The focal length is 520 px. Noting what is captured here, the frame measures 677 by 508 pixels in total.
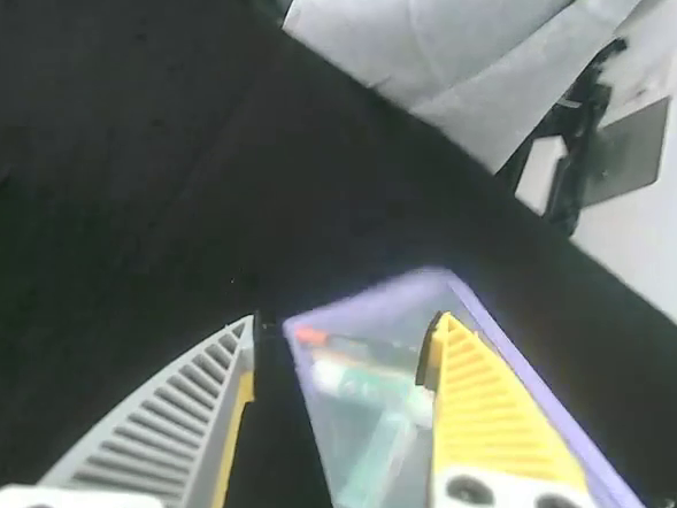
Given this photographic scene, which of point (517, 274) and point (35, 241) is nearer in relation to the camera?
point (35, 241)

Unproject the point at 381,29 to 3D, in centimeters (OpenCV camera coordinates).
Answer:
(3.6, -19.1, 44.6)

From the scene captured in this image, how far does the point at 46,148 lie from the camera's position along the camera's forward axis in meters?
0.336

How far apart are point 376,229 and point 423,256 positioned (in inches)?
1.83

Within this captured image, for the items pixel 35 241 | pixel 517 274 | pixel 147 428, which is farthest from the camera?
pixel 517 274

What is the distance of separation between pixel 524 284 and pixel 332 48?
27.3cm

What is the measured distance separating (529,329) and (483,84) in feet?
0.689

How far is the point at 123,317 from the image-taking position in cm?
32.8

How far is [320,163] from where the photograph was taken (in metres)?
0.415

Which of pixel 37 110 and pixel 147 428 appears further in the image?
pixel 37 110

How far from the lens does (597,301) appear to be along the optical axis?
0.499 metres

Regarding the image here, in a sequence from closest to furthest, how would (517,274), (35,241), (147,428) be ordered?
(147,428), (35,241), (517,274)

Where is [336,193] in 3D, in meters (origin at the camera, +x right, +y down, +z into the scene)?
(-0.002, -0.048, 0.413)

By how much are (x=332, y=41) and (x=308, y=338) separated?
27.5 cm

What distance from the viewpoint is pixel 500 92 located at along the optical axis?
43.1 cm

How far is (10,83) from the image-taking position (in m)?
0.338

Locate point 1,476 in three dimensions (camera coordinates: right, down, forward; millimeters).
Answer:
(-183, 121, 279)

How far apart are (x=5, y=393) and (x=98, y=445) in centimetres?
26.2

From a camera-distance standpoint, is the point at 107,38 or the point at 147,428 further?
the point at 107,38

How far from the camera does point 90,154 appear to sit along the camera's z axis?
0.346 meters

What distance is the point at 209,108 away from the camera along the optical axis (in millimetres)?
389

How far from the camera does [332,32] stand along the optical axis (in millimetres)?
475

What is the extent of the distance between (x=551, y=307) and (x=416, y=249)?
14.2cm
